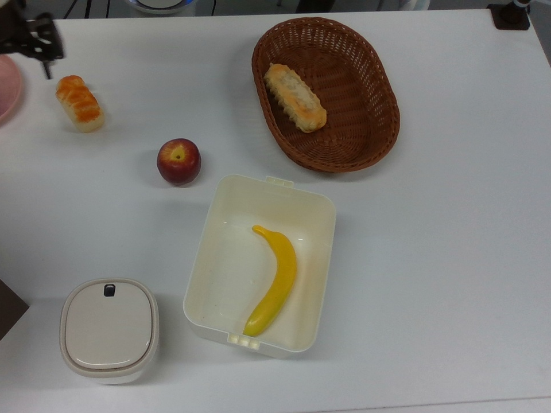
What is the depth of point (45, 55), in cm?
66.6
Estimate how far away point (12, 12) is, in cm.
57.6
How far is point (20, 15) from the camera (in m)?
0.599
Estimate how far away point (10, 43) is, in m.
0.622
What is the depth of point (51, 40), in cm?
64.1
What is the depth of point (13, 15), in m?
0.581
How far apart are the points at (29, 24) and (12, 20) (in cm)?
4.2
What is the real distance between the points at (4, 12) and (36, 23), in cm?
6.2
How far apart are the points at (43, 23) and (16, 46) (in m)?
0.045
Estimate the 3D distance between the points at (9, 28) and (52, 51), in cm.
7.8
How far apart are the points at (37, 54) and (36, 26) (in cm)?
4.3
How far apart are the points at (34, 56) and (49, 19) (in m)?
0.058
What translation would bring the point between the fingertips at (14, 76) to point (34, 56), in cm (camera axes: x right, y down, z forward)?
4.4, -1.3, -4.9
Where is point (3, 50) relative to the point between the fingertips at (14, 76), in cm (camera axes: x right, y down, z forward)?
1.0, -1.5, -6.8
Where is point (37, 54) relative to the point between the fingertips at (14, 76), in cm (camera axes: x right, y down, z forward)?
4.8, -1.5, -5.1
